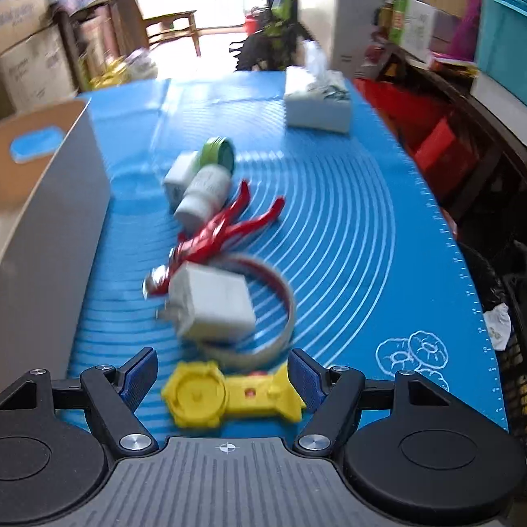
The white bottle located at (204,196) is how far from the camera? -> About 26 centimeters.
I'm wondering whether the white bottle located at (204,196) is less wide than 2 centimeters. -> no
